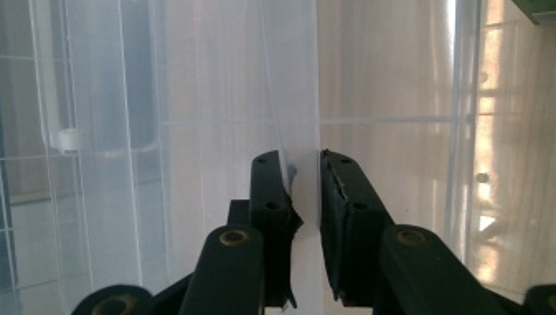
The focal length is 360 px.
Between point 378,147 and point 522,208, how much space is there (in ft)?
0.33

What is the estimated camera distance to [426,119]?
10.19 inches

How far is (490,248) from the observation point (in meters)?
0.24

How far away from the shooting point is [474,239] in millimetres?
248

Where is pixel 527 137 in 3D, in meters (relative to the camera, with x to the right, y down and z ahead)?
(0.151, -0.012, 0.221)

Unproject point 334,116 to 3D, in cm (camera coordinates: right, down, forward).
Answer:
(4.8, -3.5, 30.9)

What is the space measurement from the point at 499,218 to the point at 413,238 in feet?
0.66

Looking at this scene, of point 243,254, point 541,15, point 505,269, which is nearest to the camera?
point 243,254

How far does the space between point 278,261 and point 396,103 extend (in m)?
0.22

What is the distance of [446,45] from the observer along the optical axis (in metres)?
0.24

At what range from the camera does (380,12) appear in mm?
272

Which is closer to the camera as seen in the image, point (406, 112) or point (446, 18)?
point (446, 18)

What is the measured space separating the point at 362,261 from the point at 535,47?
207mm

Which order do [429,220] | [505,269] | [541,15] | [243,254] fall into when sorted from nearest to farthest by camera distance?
[243,254] → [541,15] → [505,269] → [429,220]

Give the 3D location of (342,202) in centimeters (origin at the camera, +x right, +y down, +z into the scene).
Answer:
(1.5, 1.0, 8.2)

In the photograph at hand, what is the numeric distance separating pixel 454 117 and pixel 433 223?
0.08 m

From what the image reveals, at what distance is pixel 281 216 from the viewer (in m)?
0.08

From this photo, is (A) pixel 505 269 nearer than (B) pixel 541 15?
No

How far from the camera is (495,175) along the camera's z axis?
0.23m

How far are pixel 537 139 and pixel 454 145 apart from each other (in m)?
0.05

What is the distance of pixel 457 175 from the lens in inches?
9.82

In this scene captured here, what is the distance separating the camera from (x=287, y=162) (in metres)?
0.10

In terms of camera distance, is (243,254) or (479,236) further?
(479,236)
